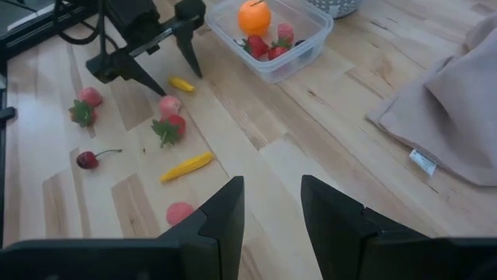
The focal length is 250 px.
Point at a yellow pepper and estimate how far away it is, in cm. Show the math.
Pixel: (199, 162)
Endpoints: (160, 177), (212, 156)
Apparent size = √((212 − 160)² + (177 − 156)²) = 56 px
Physical size ≈ 6.7 cm
Depth = focal length × physical size ÷ apparent size = 250 × 6.7 ÷ 56 = 29.9 cm
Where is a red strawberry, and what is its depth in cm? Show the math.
Pixel: (254, 45)
Endpoints: (248, 38), (263, 54)
Apparent size = √((263 − 248)² + (54 − 38)²) = 22 px
Physical size ≈ 3.2 cm
Depth = focal length × physical size ÷ apparent size = 250 × 3.2 ÷ 22 = 36.4 cm
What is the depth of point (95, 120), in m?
0.39
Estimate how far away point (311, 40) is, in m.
0.31
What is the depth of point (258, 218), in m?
0.26
